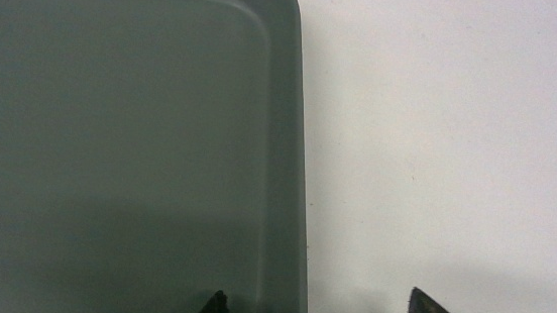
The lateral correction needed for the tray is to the left.
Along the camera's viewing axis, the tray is 13 cm out.
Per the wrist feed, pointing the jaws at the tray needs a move up.
